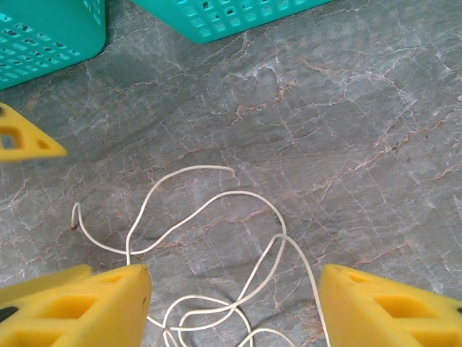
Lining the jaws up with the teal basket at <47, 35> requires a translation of 13 centimetres to the left and 7 centimetres up.
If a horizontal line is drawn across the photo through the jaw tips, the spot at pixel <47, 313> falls below it.
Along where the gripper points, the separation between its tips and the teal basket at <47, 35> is 14 centimetres.
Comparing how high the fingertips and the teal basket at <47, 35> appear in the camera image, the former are lower.
